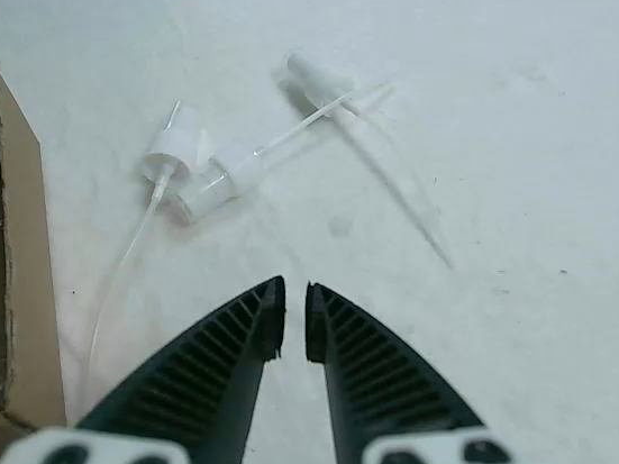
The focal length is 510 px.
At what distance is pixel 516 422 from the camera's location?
198mm

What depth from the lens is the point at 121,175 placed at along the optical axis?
256 mm

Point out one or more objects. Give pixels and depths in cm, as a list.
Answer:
- long dip tube (397, 194): 25.6 cm

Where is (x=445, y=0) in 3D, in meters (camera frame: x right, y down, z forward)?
(0.095, -0.162, 0.353)

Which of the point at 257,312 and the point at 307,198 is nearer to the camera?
the point at 257,312

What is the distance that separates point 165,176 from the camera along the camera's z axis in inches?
9.48

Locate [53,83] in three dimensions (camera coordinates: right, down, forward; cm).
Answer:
(-14.6, -8.5, 29.1)

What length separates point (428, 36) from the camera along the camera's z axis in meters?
0.328

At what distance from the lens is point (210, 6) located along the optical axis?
13.30 inches

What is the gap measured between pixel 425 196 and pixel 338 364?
168 mm

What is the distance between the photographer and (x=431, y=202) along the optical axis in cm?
25.4

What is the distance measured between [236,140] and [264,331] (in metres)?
0.168

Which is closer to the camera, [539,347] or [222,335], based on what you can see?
[222,335]

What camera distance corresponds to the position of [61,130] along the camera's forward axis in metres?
0.272

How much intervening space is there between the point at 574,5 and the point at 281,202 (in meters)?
0.272

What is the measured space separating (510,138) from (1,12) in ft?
1.069

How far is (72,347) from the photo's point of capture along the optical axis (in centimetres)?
20.8

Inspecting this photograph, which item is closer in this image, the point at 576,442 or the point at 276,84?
the point at 576,442
